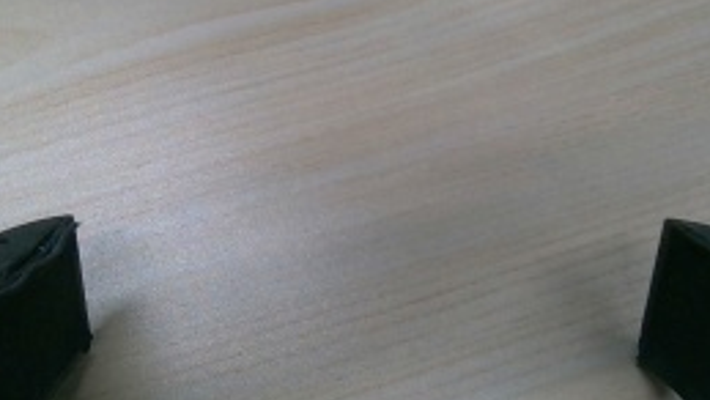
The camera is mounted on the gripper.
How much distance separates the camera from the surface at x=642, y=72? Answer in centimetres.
The depth is 13.1 centimetres.
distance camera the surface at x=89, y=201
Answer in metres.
Roughly 0.109 metres.
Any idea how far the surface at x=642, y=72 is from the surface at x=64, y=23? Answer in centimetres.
Approximately 12.6 centimetres.
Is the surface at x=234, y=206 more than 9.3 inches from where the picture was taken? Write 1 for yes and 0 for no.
0
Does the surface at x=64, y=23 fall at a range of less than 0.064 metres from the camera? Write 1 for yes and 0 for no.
0
